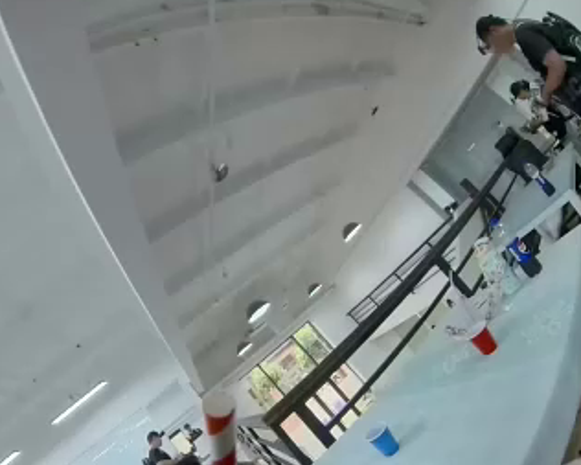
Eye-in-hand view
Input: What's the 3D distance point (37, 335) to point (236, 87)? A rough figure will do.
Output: Approximately 4.3 m.
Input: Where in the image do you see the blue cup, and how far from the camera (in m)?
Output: (383, 438), 0.6 m
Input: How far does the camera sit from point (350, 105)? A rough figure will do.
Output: Approximately 5.3 m.
